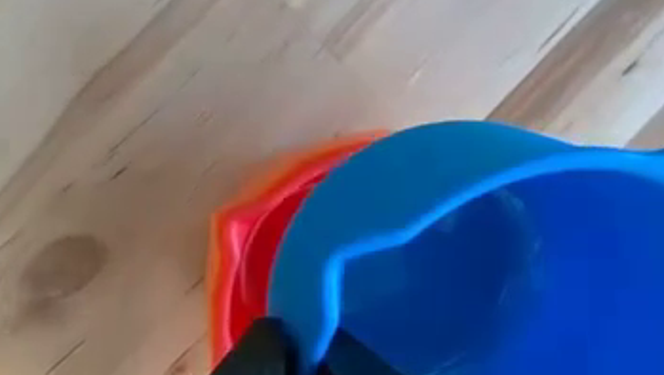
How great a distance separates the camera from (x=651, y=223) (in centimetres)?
11.9

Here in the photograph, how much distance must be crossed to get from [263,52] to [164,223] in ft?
0.203

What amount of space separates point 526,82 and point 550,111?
1.4cm

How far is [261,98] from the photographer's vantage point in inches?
7.72

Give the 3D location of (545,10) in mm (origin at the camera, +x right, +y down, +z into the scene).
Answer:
(69, -58, 222)

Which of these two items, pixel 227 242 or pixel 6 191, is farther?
pixel 6 191

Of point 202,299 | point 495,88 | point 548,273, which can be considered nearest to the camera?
point 548,273

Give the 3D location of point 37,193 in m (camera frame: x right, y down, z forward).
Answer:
(-0.090, 0.001, 0.178)

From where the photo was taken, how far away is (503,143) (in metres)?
0.102

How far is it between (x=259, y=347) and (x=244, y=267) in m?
0.053

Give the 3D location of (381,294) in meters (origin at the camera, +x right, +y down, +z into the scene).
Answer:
(0.010, 0.023, 0.135)

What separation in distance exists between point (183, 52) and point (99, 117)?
32mm

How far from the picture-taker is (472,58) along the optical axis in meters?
0.216

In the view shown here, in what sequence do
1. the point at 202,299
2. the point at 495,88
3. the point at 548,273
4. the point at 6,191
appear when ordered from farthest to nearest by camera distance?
the point at 495,88 → the point at 202,299 → the point at 6,191 → the point at 548,273

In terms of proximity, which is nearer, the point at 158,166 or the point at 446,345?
the point at 446,345

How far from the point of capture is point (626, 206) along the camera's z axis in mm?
122

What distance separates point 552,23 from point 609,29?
0.022 m

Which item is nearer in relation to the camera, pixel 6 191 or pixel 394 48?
pixel 6 191

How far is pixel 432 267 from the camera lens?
138 millimetres

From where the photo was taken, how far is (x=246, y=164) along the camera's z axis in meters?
0.196

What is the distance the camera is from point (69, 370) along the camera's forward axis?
184 mm

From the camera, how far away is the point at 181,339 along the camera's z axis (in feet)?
0.639

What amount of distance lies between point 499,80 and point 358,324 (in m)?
0.119
